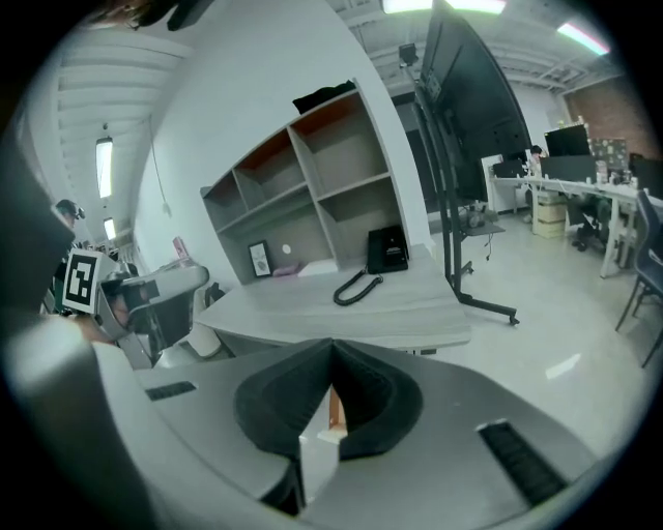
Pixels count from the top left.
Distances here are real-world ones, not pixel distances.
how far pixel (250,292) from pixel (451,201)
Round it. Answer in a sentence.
From pixel (250,292) to pixel (451,201) it is 46 in.
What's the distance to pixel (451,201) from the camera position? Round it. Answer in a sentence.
The depth at pixel (451,201) is 28 in.
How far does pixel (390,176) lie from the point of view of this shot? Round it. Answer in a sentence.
The picture puts pixel (390,176) at a depth of 16 in.
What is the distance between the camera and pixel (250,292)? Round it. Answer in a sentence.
Along the camera's viewing axis, pixel (250,292) is 28 in out.
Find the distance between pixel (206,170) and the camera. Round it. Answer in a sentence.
The estimated depth of pixel (206,170) from the camera is 28 in.
